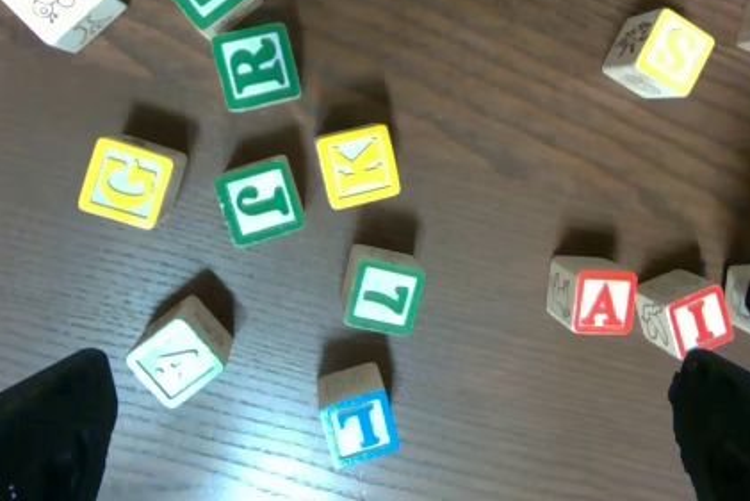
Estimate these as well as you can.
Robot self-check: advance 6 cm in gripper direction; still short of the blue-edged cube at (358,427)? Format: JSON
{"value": true}
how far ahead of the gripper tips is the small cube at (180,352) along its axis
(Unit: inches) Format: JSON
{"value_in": 4.3}
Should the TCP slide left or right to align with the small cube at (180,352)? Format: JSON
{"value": "left"}
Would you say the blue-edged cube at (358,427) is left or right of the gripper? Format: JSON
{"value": "left"}
